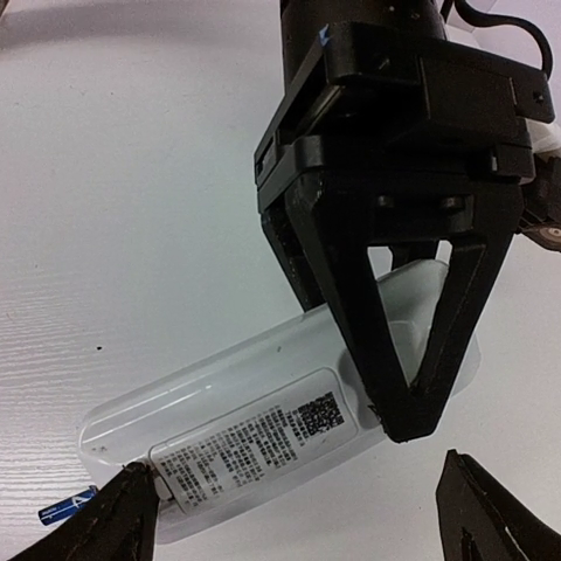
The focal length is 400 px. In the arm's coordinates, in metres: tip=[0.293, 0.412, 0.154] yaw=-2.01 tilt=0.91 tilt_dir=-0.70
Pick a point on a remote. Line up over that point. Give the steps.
Remote: pixel (250, 438)
Going straight down, the gripper lands at: (283, 482)
Gap right in the picture ≈ -0.010 m
Gap up in the picture ≈ 0.013 m
Picture right, in the arm's axes = (cos(yaw), sin(yaw)) = (cos(-2.01), sin(-2.01)) = (-0.425, -0.905)
Picture up, in the arm's axes = (-sin(yaw), cos(yaw)) = (0.905, -0.425)
Move = gap right × picture right + gap up × picture up = -0.010 × (-0.425, -0.905) + 0.013 × (0.905, -0.425) = (0.016, 0.004) m
New position = tip + move = (0.293, 0.412) + (0.016, 0.004) = (0.309, 0.416) m
Length of the move = √(0.016² + 0.004²) = 0.016 m
Lined up before moving (within 0.02 m)? 0.016 < 0.02, so yes
